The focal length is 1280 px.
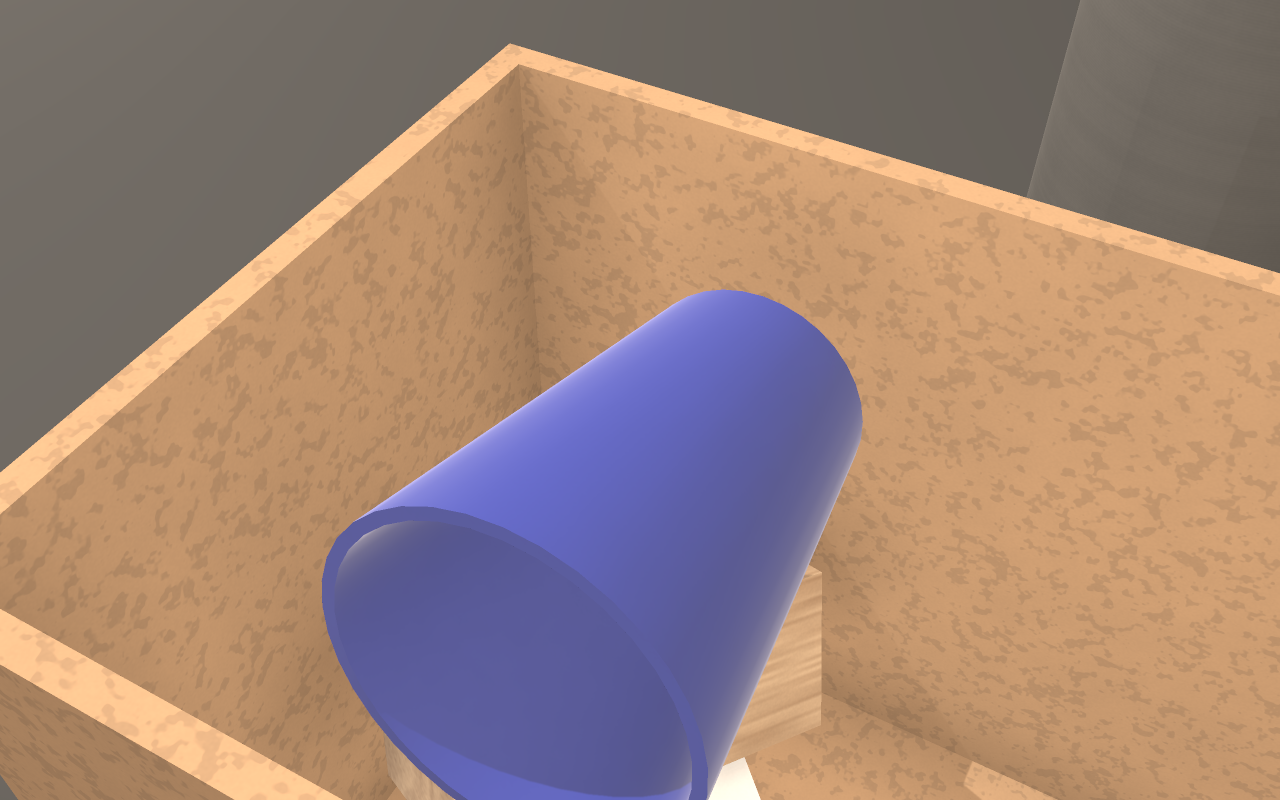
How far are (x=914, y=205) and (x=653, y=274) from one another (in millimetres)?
84

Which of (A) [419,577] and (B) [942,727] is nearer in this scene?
(A) [419,577]

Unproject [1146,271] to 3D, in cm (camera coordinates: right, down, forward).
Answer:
(11.1, -2.8, 28.0)

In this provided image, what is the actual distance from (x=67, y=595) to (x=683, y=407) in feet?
0.41

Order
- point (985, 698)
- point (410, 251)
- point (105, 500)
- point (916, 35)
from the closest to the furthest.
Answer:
1. point (105, 500)
2. point (410, 251)
3. point (985, 698)
4. point (916, 35)

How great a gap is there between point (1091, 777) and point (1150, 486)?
0.13 m

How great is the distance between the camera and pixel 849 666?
1.413 ft

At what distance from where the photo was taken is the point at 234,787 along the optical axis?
7.44 inches

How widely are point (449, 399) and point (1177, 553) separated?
19.8cm

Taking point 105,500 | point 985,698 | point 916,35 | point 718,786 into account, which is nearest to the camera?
point 105,500

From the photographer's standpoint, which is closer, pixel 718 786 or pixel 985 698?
pixel 718 786

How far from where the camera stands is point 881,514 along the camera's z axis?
37.3 cm

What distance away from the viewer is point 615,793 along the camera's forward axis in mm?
256

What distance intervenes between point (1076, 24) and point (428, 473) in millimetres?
218

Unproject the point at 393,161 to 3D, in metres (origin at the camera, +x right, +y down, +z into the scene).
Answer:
(-0.058, -0.056, 0.300)

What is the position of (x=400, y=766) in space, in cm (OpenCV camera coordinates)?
(-6.5, 9.9, 34.6)

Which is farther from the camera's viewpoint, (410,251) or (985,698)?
(985,698)

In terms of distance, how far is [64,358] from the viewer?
56.9 centimetres

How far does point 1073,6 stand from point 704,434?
2.158ft

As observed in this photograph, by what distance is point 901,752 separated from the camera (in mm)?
433

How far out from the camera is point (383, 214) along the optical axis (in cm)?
29.9

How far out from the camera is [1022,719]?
1.323 ft

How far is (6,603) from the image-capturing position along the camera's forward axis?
23.4cm
